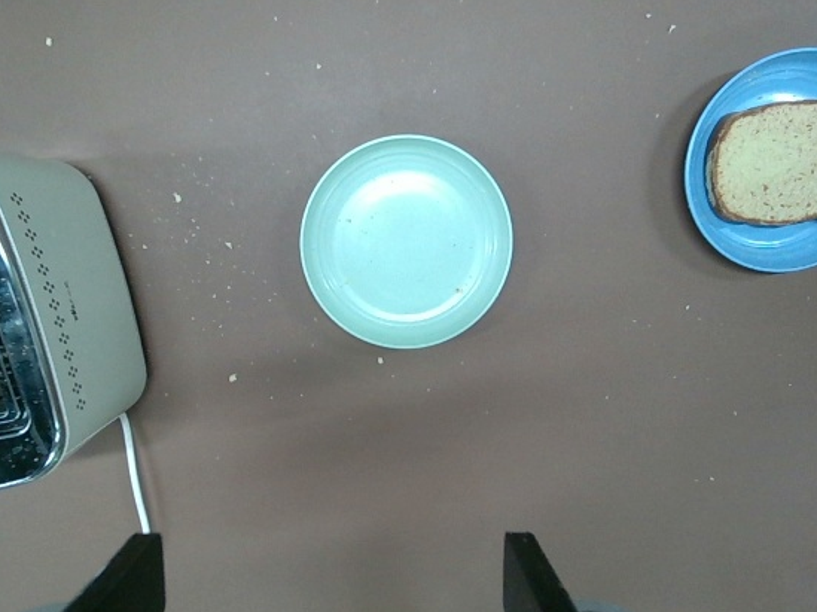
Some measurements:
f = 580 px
Q1. If the camera stays put, does the toaster need to go right or left to end up horizontally centred?
A1. right

Q2. Is the plate at pixel column 405, row 224 too wide to fit between gripper fingers that open to 140 mm? Yes or no?
A2. yes

Q3. left or right: which way does the toaster go to reach the plate at pixel column 405, row 224?
A3. right

Q4. The toaster doesn't move. Which direction in the frame, up or down, does the plate at pixel column 405, row 224 have to travel to reach it?
A4. down

Q5. To place the bread slice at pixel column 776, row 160 at the horizontal centre of the image, should we move it left or right?
A5. left

Q6. Looking from the toaster in the image, is the bread slice up or down?
A6. up

